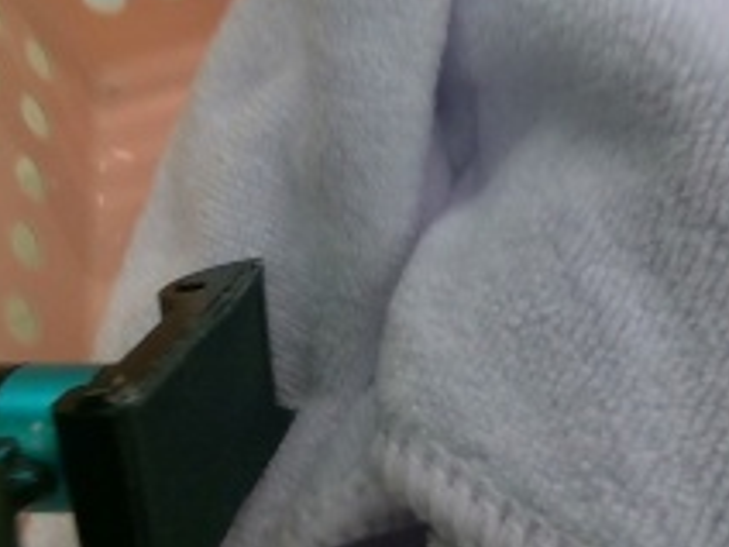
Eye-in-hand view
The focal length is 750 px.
The spot at pixel column 579, row 393 appears at a camera distance of 63 mm.
The spot at pixel column 362, row 321 appears at a camera distance of 92 mm.
The spot at pixel column 307, row 166 appears at a camera distance of 93 mm.
